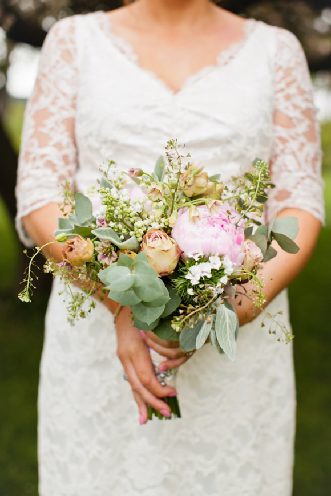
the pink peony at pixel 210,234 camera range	31.8 in.
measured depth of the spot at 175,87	44.3 in.
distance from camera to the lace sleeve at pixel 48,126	43.1 in.
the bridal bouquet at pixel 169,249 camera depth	31.6 in.
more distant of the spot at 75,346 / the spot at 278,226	The spot at 75,346.
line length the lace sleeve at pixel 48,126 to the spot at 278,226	17.4 in.
